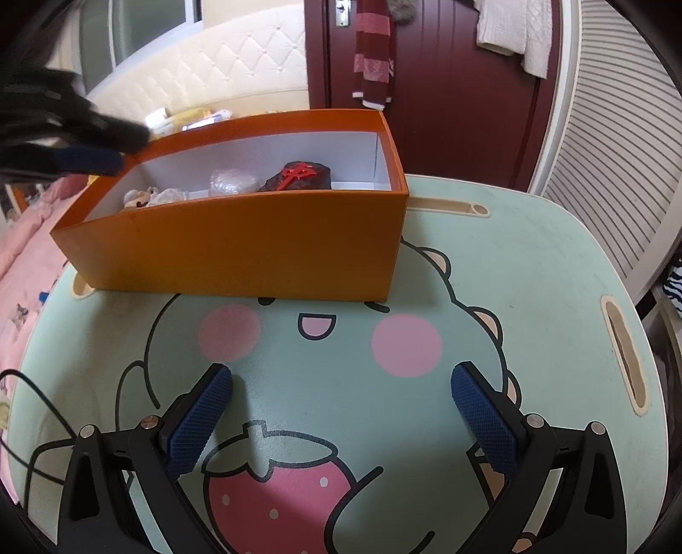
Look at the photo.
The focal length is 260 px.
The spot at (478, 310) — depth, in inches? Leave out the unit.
5.3
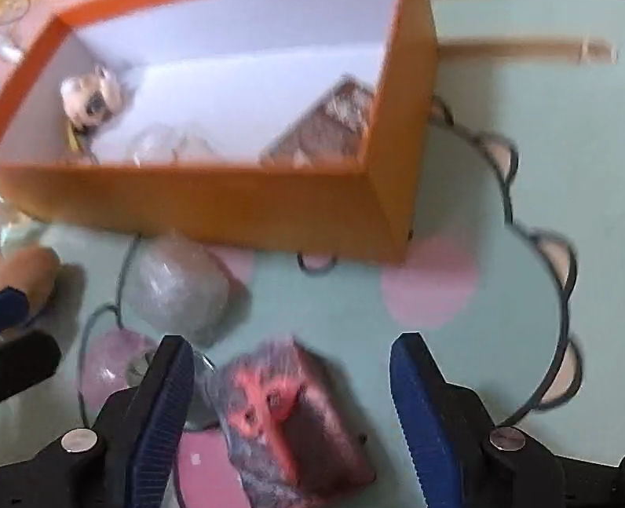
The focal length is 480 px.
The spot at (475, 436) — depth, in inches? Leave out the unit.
3.2
